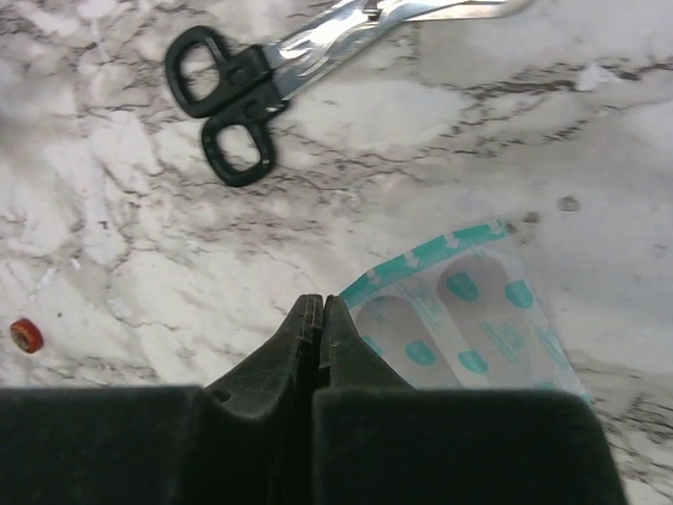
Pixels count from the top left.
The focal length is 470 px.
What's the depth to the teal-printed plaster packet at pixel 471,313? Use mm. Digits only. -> 168
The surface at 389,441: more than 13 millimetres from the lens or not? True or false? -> true
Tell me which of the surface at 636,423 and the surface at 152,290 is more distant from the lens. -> surface at 152,290
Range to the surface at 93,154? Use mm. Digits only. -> 234
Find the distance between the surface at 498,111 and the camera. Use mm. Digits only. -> 142
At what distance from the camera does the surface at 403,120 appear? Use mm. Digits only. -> 157
